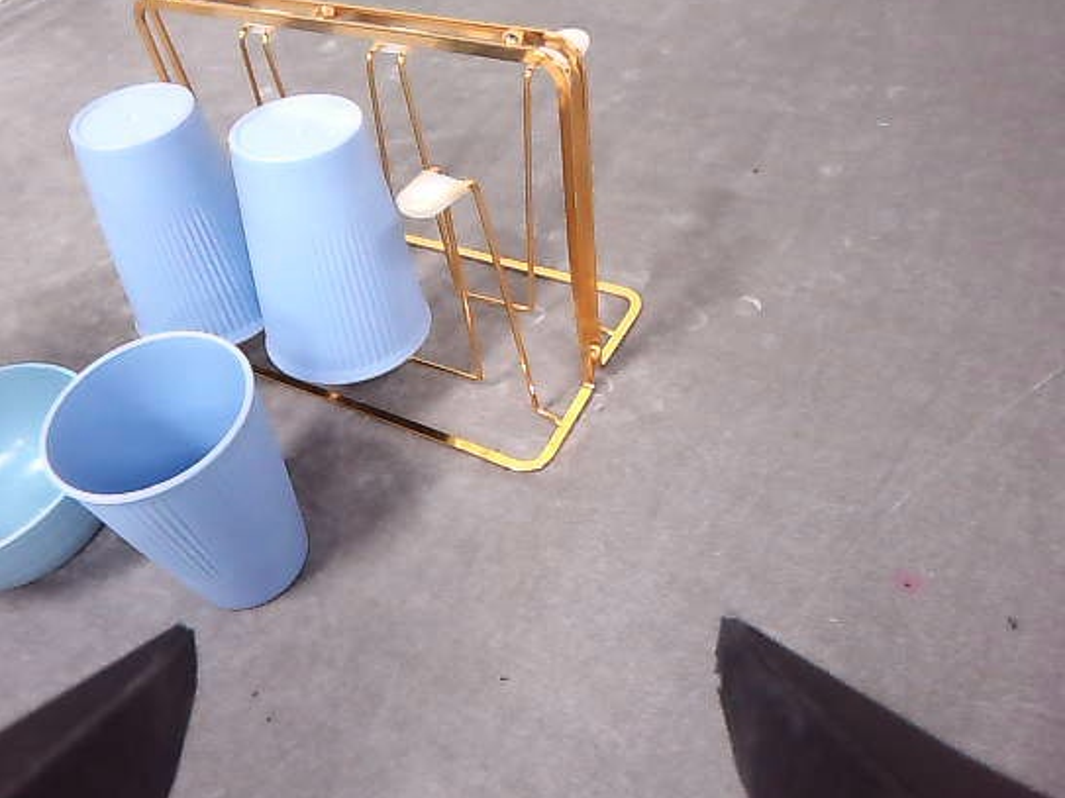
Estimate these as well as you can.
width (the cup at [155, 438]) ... 0.072 m
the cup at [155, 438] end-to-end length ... 0.115 m
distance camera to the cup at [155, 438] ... 0.374 m
